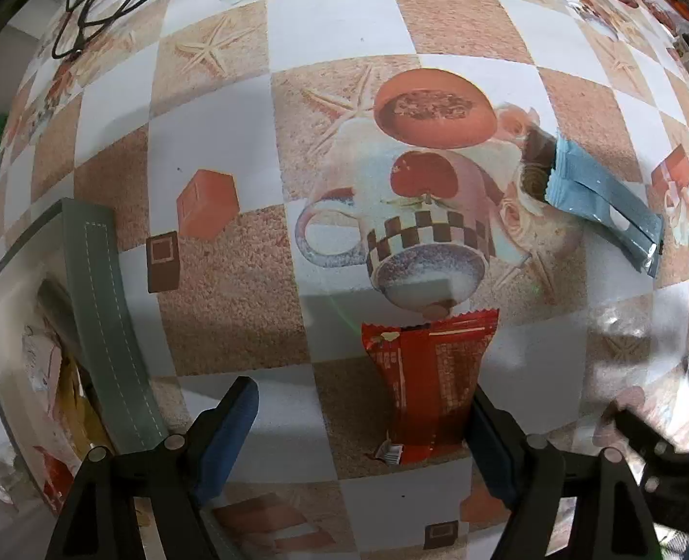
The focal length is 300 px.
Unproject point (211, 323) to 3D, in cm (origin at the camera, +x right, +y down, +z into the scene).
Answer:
(-6.7, 2.1, 14.0)

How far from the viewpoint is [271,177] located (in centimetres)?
13.5

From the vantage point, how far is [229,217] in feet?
0.448

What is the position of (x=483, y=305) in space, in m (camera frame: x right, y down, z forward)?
(0.066, 0.011, 0.131)

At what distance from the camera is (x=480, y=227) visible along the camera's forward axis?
0.128 meters

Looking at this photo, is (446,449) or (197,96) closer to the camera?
(446,449)

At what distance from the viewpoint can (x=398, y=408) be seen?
9.8 cm

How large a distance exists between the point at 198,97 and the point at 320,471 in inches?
8.81

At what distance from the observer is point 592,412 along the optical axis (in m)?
0.130

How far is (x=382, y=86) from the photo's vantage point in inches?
4.98

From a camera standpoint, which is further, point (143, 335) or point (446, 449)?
point (143, 335)

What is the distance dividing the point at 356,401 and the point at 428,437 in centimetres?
4.7

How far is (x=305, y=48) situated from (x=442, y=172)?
101mm

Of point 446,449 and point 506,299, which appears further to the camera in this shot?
point 506,299

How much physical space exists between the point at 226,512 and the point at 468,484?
166 mm

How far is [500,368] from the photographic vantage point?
0.132 meters

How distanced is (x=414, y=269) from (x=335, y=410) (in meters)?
0.079

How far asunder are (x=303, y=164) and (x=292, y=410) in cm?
12.1

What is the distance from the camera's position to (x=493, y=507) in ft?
0.460

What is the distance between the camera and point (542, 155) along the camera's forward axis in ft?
0.401

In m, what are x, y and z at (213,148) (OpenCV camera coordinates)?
(-0.068, -0.070, 0.135)
